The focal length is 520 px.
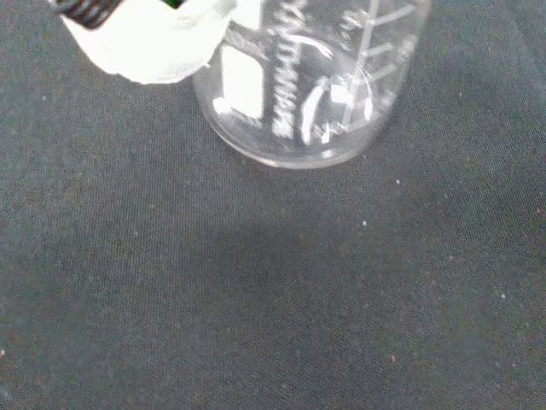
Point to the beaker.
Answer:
[311,95]

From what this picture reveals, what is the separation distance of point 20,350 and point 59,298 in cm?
1.5

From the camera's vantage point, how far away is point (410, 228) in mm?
150

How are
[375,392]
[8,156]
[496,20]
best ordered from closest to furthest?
[375,392]
[8,156]
[496,20]

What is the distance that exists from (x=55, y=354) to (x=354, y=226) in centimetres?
8.4

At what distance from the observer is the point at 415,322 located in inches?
5.33

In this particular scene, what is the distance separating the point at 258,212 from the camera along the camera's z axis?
0.15 metres

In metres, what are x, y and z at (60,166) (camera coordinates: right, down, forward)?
(-0.063, -0.012, 0.154)

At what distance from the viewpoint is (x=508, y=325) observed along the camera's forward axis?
0.450ft

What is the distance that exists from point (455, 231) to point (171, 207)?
0.08 m

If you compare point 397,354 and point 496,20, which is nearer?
point 397,354

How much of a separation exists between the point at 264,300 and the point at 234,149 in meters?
0.05

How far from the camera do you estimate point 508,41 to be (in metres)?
0.20

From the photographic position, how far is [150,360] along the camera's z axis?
12.6cm

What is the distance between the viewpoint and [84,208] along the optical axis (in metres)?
0.15

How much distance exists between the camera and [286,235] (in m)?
0.15

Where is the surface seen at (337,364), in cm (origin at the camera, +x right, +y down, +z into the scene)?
(1.5, 3.9, 12.8)

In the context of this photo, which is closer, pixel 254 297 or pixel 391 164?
pixel 254 297
